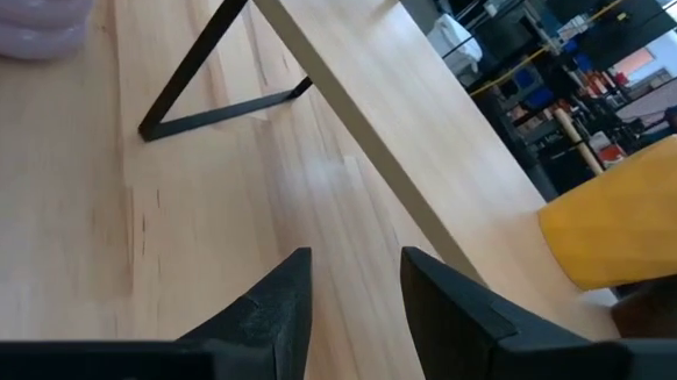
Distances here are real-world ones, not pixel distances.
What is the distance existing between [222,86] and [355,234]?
0.623 ft

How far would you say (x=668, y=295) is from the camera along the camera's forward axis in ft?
0.909

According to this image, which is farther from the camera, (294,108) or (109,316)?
(294,108)

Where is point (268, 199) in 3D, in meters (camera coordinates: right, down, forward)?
(-0.060, 0.008, 0.318)

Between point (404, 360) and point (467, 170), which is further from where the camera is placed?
point (404, 360)

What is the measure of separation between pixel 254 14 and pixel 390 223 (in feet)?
0.979

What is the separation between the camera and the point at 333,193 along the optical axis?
38.5 cm

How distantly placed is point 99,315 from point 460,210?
201mm

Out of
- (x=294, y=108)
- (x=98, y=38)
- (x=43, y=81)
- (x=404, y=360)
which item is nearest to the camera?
(x=43, y=81)

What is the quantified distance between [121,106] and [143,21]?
0.340 feet

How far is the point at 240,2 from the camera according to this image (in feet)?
0.619

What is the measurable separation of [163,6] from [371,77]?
0.251m

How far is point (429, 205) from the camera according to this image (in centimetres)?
18.7

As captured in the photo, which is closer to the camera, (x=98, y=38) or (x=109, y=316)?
(x=109, y=316)

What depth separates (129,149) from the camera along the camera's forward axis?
0.252m

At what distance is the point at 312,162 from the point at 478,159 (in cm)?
16.8

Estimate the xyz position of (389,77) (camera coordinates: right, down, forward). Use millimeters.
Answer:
(31, -69, 234)

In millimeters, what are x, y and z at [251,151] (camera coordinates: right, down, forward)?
(-77, -34, 333)

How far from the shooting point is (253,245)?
0.931ft

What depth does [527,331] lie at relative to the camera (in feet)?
0.200

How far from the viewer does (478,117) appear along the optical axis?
33.4 cm

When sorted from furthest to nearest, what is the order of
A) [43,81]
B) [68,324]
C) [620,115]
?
[620,115] > [43,81] > [68,324]

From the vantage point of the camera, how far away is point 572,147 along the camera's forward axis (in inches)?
97.42
